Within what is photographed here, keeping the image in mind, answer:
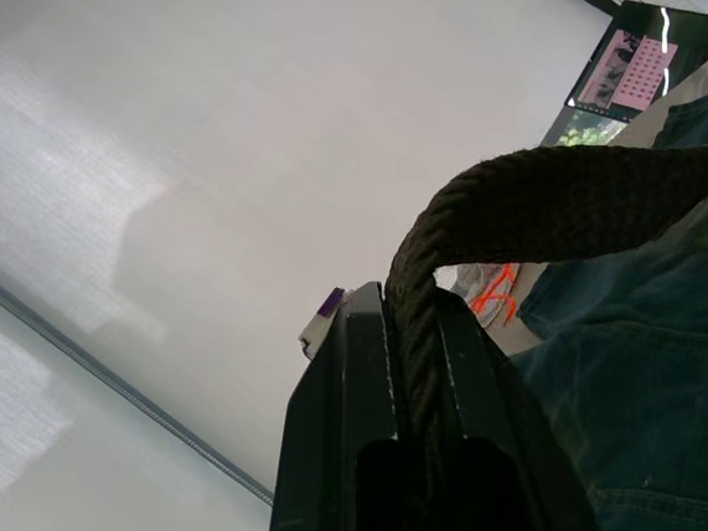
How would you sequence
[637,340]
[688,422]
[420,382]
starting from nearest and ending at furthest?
[420,382] → [688,422] → [637,340]

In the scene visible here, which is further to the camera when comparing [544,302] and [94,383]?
[94,383]

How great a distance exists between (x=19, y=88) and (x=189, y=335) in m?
0.577

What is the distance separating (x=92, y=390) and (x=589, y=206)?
81.1 centimetres

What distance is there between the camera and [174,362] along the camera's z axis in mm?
783

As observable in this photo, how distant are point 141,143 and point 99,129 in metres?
0.084

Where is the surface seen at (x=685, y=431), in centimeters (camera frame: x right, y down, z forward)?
(15.5, 7.7, 22.4)

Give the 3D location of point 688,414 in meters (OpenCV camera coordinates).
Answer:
(0.159, 0.071, 0.227)

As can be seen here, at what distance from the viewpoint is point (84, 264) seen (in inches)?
32.15

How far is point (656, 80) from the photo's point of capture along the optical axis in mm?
918

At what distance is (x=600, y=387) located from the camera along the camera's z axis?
29.6cm

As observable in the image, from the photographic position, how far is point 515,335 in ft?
1.663

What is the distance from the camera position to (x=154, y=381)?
0.767 metres

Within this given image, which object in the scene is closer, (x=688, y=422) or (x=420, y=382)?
(x=420, y=382)

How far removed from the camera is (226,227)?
87.5 centimetres

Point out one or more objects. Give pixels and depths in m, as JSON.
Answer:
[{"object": "braided belt", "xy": [544, 200], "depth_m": 0.103}]

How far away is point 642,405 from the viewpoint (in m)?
0.258

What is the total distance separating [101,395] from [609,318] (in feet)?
2.370
